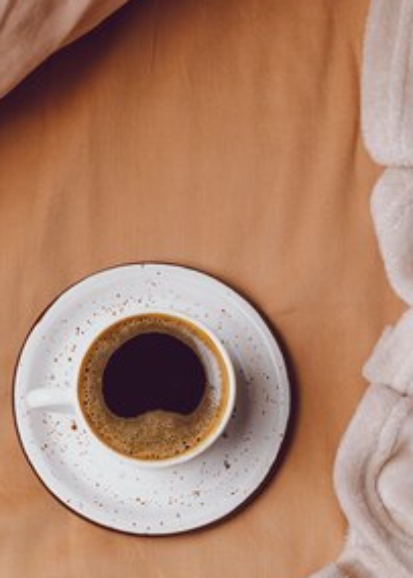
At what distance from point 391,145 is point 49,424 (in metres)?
0.30

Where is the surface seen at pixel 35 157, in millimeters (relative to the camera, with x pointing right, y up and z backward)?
(-119, 91, -891)

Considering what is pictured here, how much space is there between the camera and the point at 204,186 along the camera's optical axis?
35.3 inches

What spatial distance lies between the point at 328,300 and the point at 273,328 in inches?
1.7

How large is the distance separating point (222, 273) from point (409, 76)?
0.19 m

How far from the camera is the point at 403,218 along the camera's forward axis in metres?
0.88

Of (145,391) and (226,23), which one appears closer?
(145,391)

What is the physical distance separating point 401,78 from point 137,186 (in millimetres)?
198

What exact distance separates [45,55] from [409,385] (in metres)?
0.32

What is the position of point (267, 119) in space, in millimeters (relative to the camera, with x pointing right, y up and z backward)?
(43, 119, -912)

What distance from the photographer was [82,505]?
83cm

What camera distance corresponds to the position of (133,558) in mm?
836

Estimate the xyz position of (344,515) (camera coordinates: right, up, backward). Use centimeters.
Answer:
(9, -15, -86)

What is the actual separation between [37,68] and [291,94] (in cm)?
18

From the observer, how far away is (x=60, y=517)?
0.84 m

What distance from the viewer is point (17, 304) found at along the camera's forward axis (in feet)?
2.85

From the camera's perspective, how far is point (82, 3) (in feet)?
2.64

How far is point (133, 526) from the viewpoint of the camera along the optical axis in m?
0.83

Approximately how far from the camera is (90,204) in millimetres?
885
